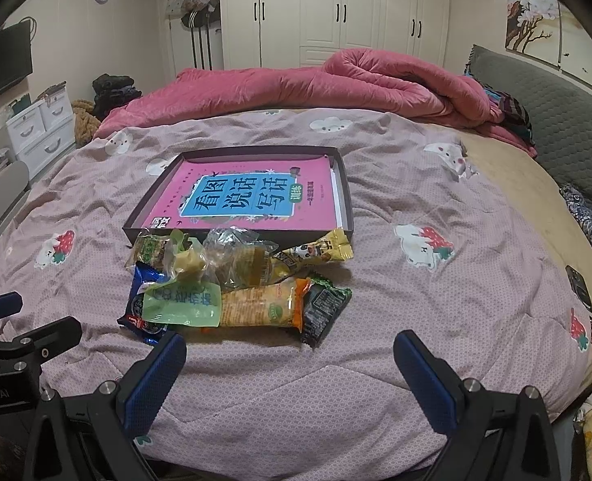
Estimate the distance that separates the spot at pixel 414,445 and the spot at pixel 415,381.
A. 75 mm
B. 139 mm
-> B
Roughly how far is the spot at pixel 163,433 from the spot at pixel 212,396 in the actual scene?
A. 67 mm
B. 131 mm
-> A
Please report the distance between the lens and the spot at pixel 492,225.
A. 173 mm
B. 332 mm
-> B
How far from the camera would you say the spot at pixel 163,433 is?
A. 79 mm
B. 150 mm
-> B
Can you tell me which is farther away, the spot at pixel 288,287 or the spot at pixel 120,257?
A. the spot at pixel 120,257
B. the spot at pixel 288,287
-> A
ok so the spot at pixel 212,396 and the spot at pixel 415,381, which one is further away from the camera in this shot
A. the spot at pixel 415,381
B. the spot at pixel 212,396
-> B
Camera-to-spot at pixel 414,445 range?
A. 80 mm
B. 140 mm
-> B
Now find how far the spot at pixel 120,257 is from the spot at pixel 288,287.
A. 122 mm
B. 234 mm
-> B
